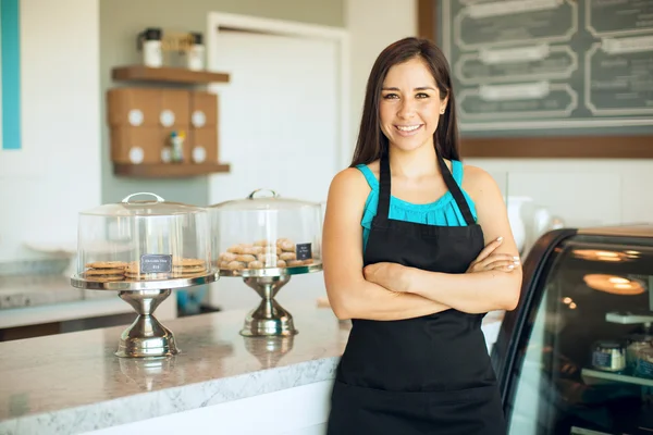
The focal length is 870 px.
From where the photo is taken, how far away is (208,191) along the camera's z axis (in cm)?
505

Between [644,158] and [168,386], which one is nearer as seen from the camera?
[168,386]

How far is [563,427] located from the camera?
236cm

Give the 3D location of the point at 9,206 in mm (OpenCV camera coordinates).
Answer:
(-1426, -51, 3920)

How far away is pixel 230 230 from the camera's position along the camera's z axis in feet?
8.13

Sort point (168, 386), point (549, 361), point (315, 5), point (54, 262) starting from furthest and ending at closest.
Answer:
point (315, 5) → point (54, 262) → point (549, 361) → point (168, 386)

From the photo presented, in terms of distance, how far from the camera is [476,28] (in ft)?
16.4

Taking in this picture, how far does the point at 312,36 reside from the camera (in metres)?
5.54

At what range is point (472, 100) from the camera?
5.03 meters

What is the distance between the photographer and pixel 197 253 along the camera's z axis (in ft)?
7.29

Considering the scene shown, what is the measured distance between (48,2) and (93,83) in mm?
416

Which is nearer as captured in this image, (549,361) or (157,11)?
(549,361)

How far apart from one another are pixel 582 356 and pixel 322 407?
0.74m

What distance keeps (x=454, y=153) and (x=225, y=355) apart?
2.45ft

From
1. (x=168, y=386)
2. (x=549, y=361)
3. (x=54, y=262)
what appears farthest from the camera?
(x=54, y=262)

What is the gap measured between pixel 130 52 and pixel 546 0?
224cm

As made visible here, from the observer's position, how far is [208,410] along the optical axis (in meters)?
1.88

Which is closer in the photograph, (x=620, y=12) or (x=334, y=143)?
(x=620, y=12)

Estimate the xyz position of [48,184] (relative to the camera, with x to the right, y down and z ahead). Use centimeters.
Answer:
(-129, -15, 404)

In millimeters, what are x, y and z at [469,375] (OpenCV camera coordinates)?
(314, 348, 1916)

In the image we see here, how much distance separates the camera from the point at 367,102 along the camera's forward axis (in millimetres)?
2045

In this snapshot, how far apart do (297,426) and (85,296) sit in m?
1.90

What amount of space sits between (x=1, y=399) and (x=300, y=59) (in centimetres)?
415
